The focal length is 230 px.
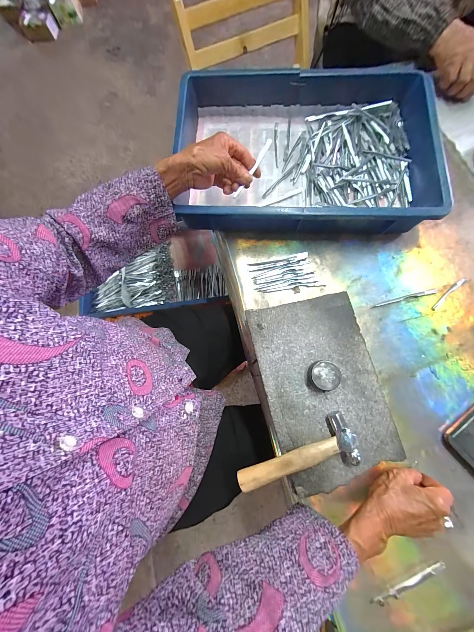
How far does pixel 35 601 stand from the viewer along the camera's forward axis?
129mm

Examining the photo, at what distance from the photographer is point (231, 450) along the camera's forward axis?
44.5cm

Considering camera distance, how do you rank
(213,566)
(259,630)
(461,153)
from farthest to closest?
(461,153), (213,566), (259,630)

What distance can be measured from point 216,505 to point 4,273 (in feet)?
1.489

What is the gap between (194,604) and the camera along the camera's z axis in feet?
0.745

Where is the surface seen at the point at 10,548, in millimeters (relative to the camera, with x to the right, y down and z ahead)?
(-123, 126, 127)

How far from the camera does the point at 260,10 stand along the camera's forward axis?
2.467 feet

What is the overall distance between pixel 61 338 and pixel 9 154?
6.287 ft

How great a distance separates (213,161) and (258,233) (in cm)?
14.2

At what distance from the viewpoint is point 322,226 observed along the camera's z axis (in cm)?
40.1

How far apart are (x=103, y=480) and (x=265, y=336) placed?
0.766ft

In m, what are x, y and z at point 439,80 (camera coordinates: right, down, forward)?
(0.406, -0.470, 0.469)

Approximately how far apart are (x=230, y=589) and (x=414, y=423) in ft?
1.060

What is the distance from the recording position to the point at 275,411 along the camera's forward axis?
316 millimetres

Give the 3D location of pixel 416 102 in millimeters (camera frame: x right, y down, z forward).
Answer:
(326, -389, 428)

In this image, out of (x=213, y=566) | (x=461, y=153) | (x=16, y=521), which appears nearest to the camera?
(x=16, y=521)

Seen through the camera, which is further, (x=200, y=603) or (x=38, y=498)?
(x=200, y=603)

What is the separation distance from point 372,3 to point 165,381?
84.3 cm

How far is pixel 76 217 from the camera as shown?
299 mm

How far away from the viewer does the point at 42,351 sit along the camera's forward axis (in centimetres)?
18.5

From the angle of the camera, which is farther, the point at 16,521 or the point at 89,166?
the point at 89,166

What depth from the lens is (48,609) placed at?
5.52 inches

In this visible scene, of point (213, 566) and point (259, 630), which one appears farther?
point (213, 566)
